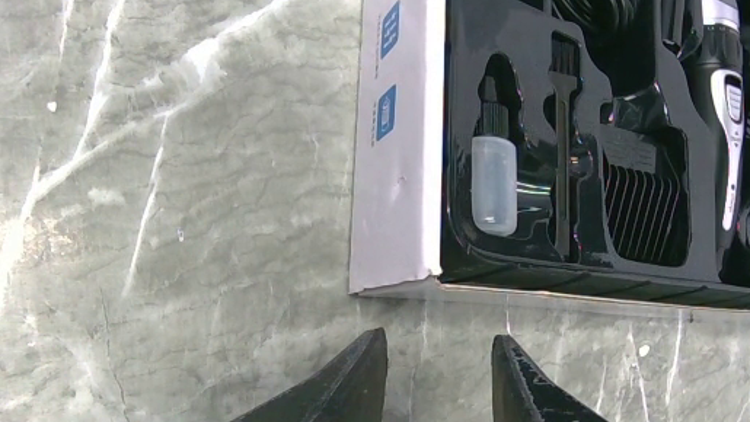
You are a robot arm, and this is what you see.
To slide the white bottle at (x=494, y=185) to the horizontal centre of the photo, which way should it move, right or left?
left
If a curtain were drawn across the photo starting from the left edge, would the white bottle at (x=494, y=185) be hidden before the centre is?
no
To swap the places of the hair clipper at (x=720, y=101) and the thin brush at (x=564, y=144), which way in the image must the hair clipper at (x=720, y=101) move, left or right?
left
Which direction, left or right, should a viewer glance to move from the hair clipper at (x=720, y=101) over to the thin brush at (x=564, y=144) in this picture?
left
